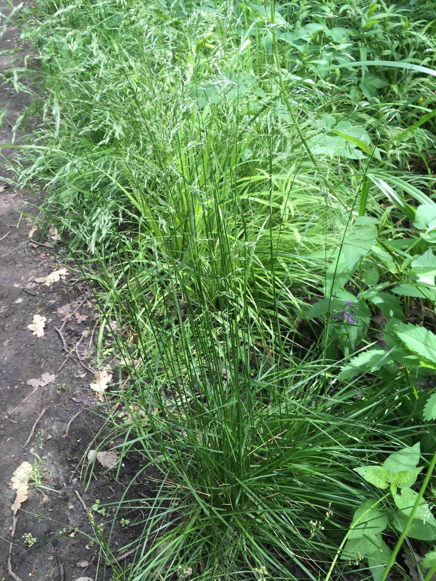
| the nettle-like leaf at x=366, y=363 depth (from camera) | 82.7 centimeters. |
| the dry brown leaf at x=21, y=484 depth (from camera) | 92.1 centimeters. |
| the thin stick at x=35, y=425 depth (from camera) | 100.5 centimeters. |
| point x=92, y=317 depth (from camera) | 121.1 centimeters. |
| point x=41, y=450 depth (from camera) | 96.8 centimeters. |
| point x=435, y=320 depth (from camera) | 114.7 centimeters. |
